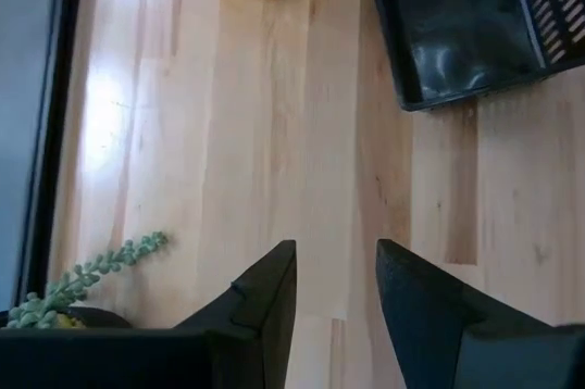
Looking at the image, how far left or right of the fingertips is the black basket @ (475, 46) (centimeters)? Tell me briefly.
11.2cm to the right to line up with the black basket @ (475, 46).
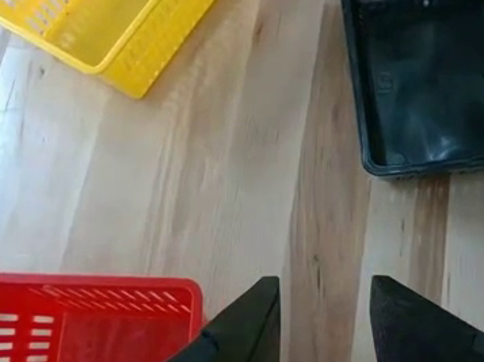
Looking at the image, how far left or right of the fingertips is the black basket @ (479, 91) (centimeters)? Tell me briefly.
10.3cm to the right to line up with the black basket @ (479, 91).
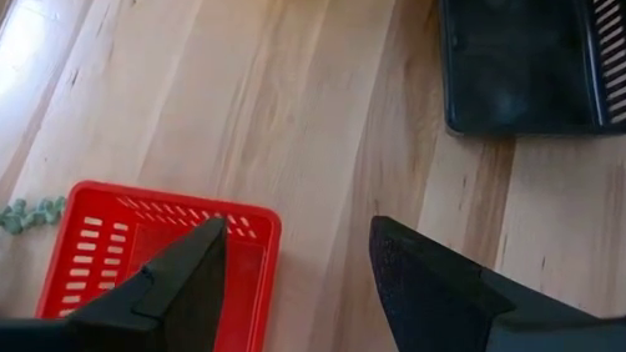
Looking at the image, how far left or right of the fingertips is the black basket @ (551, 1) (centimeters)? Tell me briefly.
17.1cm to the right to line up with the black basket @ (551, 1).
